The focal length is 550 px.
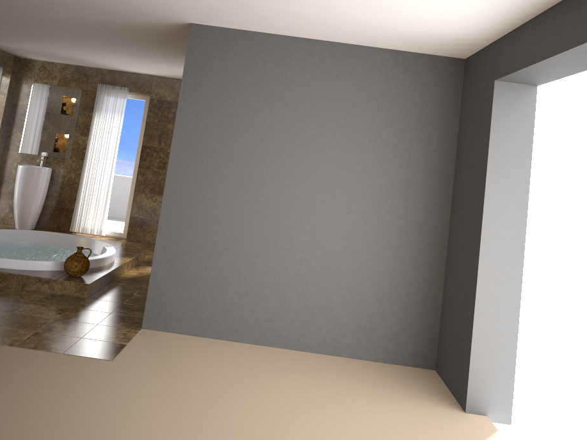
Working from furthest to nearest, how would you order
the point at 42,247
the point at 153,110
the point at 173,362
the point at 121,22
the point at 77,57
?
the point at 153,110 → the point at 77,57 → the point at 42,247 → the point at 121,22 → the point at 173,362

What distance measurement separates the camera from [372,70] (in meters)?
4.47

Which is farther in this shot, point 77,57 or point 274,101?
point 77,57

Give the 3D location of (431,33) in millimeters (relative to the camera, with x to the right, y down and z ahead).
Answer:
(1001, -1320, 3807)

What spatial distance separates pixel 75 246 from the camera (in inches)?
275

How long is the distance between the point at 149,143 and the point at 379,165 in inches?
188

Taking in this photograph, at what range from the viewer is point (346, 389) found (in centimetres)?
406

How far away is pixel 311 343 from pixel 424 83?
7.46 feet

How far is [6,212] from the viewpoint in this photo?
8401 mm

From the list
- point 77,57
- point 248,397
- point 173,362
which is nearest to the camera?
point 248,397

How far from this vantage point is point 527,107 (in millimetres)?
3772

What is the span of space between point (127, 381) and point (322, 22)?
2694 mm

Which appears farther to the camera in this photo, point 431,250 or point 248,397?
point 431,250

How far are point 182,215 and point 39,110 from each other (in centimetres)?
498

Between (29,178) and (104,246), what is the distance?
2.04 meters

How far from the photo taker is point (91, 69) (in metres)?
8.20

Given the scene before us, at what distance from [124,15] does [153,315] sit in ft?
8.13

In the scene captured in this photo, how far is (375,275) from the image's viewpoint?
15.2 feet

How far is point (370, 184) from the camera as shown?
4.57 metres

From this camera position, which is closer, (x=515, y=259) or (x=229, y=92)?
(x=515, y=259)

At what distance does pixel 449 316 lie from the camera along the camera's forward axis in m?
4.45

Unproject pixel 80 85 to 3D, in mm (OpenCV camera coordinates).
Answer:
(-3255, -2019, 8213)

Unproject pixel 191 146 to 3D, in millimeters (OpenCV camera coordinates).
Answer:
(-842, -592, 4529)
